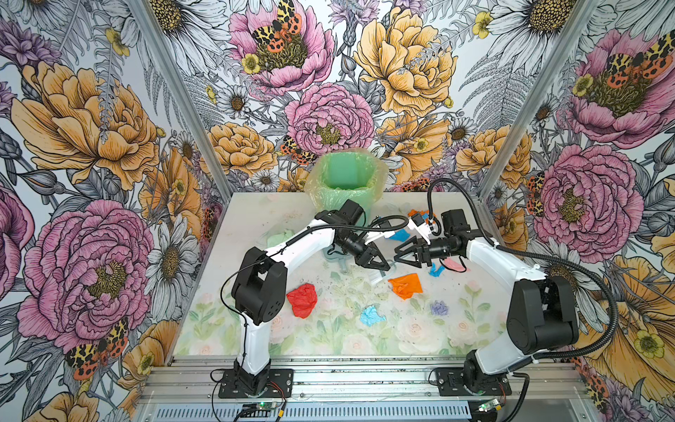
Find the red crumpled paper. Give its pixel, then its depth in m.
(303, 299), 0.887 m
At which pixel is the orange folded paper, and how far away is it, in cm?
(405, 286), 91.3 cm
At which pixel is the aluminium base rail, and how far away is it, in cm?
(349, 386), 76.3 cm
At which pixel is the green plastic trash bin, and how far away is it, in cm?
(360, 177), 109.2 cm
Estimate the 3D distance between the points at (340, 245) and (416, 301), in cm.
36.8
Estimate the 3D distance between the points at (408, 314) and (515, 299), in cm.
44.6
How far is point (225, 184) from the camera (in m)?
1.18
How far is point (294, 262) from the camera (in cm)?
55.3
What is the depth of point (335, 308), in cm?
89.4
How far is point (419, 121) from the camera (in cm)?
100.4
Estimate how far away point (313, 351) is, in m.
0.81
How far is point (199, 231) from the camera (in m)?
1.03
